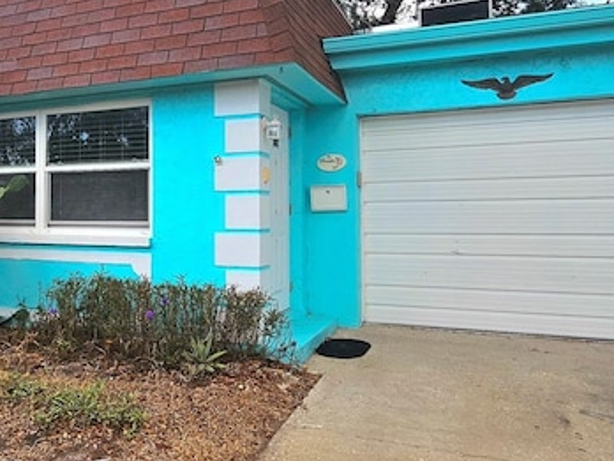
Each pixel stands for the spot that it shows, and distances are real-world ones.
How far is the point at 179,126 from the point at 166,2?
1214 mm

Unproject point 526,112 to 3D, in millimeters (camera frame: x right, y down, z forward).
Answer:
(2276, -1276, 6184)

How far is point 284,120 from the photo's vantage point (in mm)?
6083

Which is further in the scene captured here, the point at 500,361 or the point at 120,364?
the point at 500,361

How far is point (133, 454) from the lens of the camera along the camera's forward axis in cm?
305

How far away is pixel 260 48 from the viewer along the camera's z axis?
458 cm

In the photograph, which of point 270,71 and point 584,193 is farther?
point 584,193

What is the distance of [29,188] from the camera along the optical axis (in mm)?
5905

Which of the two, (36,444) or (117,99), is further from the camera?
(117,99)

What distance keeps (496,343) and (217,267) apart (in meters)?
2.94

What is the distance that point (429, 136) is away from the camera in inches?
254

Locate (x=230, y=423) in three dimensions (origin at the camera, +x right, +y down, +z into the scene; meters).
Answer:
(-0.52, 1.23, 3.62)

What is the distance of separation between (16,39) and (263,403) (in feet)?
15.3

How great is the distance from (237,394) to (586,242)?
4.05m

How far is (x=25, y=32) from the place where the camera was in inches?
218

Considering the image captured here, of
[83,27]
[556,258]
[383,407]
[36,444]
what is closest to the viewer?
[36,444]

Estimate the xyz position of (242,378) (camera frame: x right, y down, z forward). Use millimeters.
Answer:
(-531, 1159, 4404)

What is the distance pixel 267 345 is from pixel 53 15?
416 cm

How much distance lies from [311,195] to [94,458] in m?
4.15

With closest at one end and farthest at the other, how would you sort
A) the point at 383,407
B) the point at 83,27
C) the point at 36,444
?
1. the point at 36,444
2. the point at 383,407
3. the point at 83,27

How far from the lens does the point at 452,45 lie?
5932mm

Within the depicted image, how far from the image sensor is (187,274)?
526 centimetres

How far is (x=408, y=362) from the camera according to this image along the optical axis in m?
5.25
